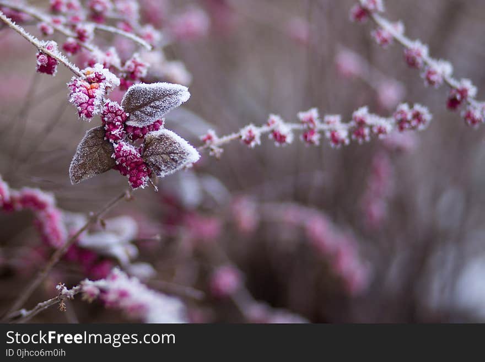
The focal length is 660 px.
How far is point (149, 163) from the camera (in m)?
0.274
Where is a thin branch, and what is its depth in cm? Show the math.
Location: (409, 44)
Edge pixels: (371, 12), (477, 103)
Apparent span = √((477 − 371)² + (103 − 12)²) = 140 px
Real span ≈ 6.6 cm
Depth = focal length × real span / apparent span = 660 × 6.6 / 140 = 31.1 cm
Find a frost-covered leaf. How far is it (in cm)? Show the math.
Location: (152, 101)
Edge pixels: (124, 111), (188, 89)
Apparent span = √((188 − 124)² + (111 − 89)²) = 68 px
Real span ≈ 2.7 cm
Depth = focal length × real span / apparent span = 660 × 2.7 / 68 = 26.2 cm
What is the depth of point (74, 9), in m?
0.338
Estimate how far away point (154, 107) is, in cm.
27.1
